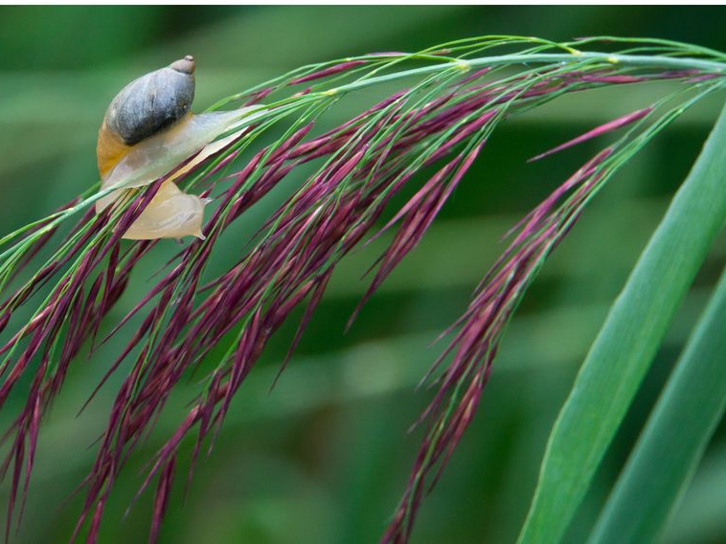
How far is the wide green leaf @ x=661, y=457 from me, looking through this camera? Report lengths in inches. 6 inches
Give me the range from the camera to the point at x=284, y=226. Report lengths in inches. 6 inches
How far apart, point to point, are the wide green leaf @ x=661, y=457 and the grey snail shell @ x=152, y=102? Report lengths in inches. 3 inches
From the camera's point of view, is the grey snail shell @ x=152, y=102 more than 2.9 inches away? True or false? True
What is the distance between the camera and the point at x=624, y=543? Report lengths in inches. 6 inches
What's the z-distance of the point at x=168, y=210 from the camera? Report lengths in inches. 6 inches
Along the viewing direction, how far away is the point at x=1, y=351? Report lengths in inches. 6 inches
